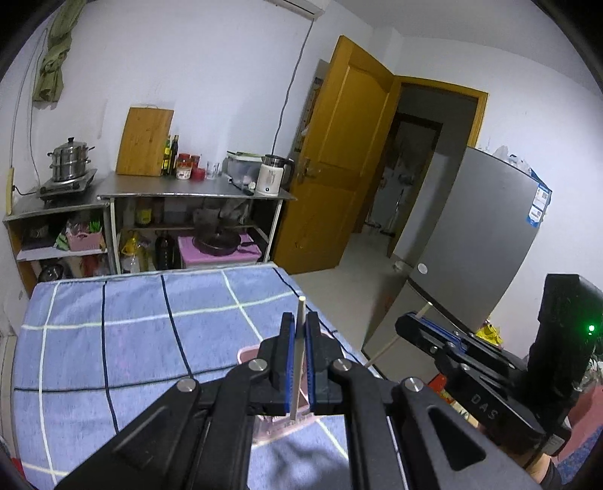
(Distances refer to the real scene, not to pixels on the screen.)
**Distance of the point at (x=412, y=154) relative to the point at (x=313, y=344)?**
3.79 m

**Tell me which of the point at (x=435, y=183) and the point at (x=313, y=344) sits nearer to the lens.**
The point at (x=313, y=344)

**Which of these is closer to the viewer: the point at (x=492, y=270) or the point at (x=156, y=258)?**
The point at (x=492, y=270)

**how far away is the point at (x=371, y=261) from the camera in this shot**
2.77 m

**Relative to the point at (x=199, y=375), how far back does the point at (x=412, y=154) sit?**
2.66 m

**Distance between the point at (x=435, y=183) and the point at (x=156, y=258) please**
3.01 m

